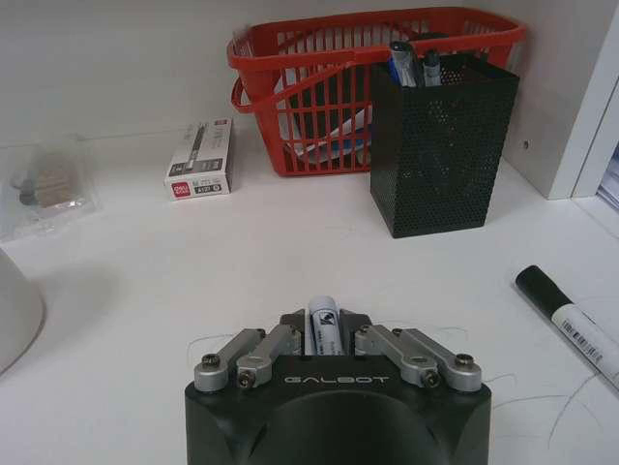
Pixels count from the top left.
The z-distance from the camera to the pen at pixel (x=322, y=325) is 20.6 cm.
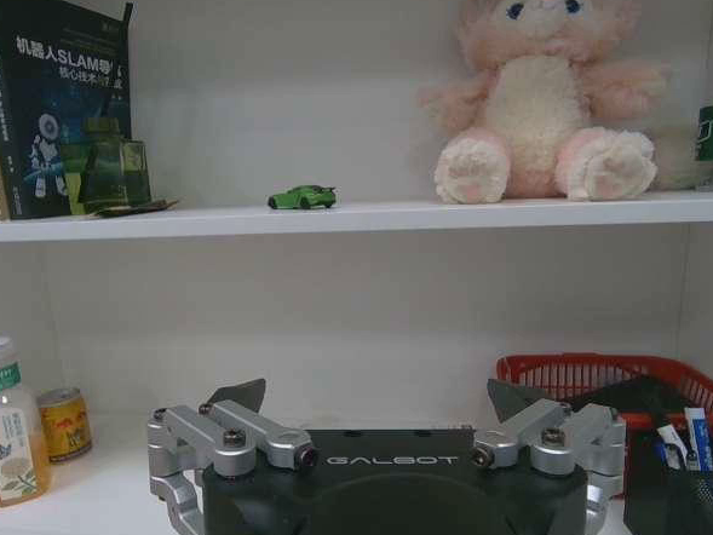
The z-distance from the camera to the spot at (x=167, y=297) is 74.5 cm.
